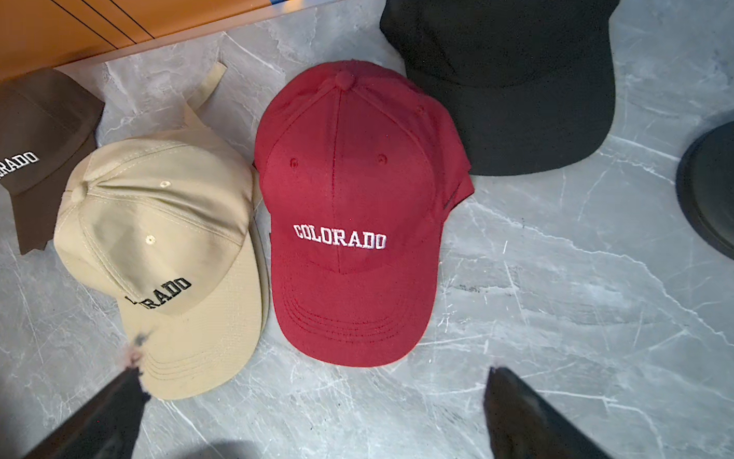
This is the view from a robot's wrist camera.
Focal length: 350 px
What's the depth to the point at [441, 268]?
353 millimeters

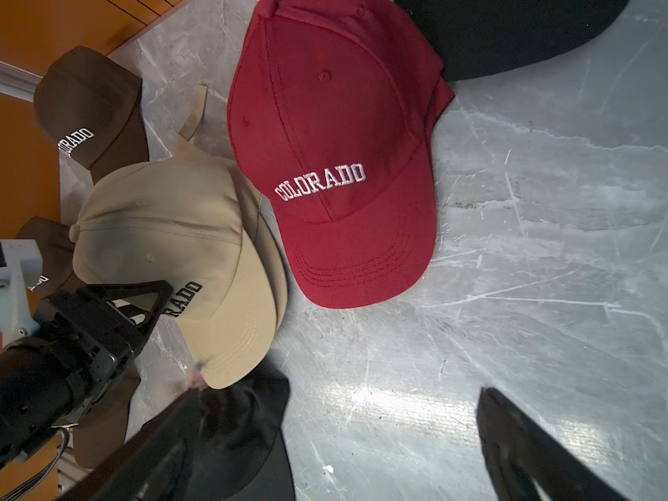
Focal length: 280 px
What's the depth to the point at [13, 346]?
198 millimeters

